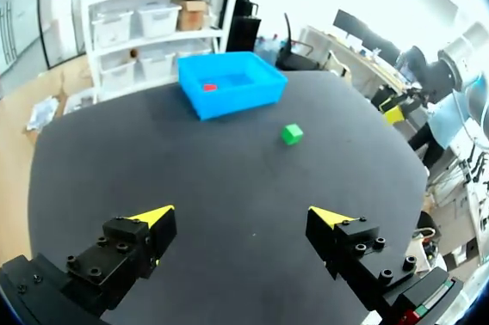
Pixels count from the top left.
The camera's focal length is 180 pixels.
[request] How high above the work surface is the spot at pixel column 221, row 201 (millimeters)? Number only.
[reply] 0
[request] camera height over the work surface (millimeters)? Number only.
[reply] 261
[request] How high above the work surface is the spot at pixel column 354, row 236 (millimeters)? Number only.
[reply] 209
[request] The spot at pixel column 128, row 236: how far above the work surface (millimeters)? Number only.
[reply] 182
